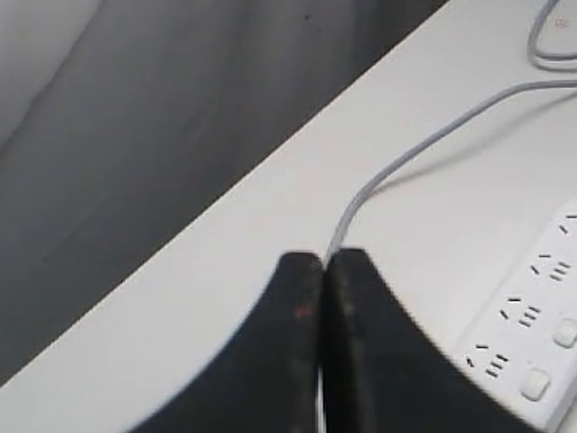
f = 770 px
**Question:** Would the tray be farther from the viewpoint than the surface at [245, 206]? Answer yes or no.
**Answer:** tray not found

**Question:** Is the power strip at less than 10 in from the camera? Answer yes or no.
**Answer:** no

